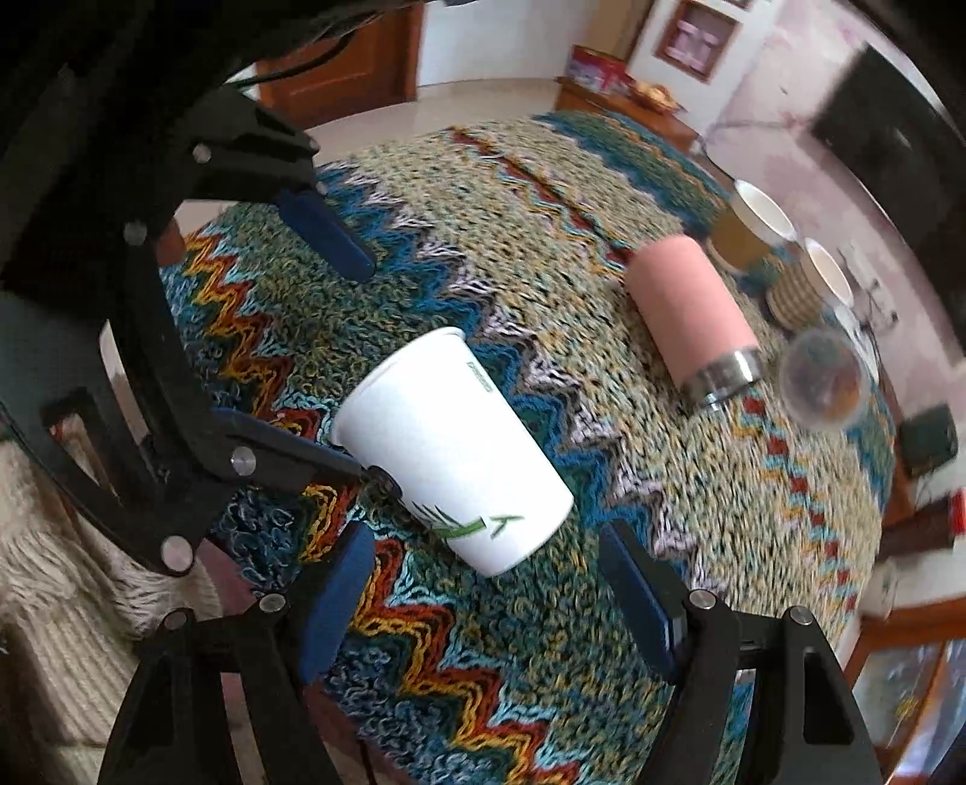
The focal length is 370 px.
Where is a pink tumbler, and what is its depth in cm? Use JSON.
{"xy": [706, 342], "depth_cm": 18.2}
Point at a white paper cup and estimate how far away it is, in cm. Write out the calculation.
Location: (427, 418)
Opposite edges: (377, 368), (555, 529)
Apparent size = sqrt((555 - 377)^2 + (529 - 368)^2) = 240 px
True size ≈ 8.6 cm
Depth = focal length * true size / apparent size = 370 * 8.6 / 240 = 13.3 cm
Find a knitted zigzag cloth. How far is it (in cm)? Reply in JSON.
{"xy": [505, 232], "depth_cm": 25.1}
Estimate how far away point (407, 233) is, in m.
0.24
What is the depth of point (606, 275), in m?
0.25
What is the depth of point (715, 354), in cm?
17.8
